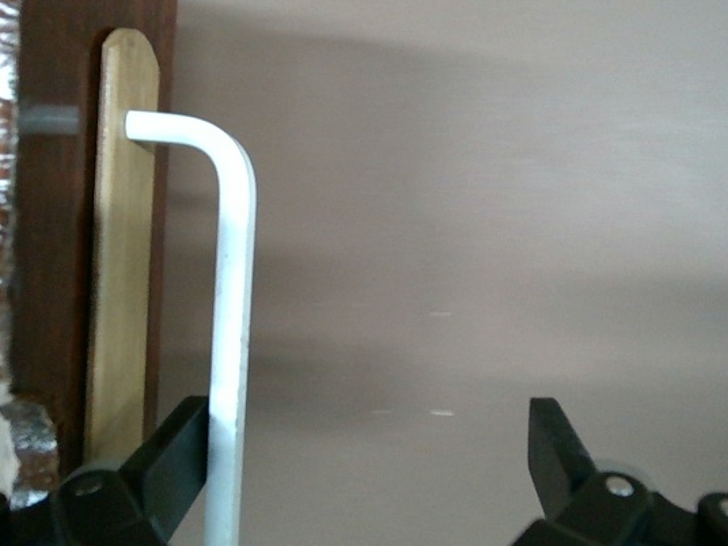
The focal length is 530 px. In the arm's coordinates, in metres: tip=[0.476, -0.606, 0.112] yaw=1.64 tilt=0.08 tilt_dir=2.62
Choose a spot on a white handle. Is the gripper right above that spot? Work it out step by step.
White handle: at (234, 302)
Spot straight below the gripper: (377, 338)
Offset right in the image ~ -0.034 m
Offset up in the image ~ 0.043 m
Image right, in the arm's axes = (cos(yaw), sin(yaw)) = (cos(1.64), sin(1.64)) = (-0.069, 0.998)
Image up, in the arm's axes = (-sin(yaw), cos(yaw)) = (-0.998, -0.069)
Move = offset right * image right + offset up * image up = -0.034 * (-0.069, 0.998) + 0.043 * (-0.998, -0.069) = (-0.041, -0.037) m
New position = tip + move = (0.476, -0.606) + (-0.041, -0.037) = (0.435, -0.643) m
Length of the move = sqrt((-0.041)**2 + (-0.037)**2) = 0.055 m
Lined up (within 0.02 m)? 0.055 >= 0.02, so no
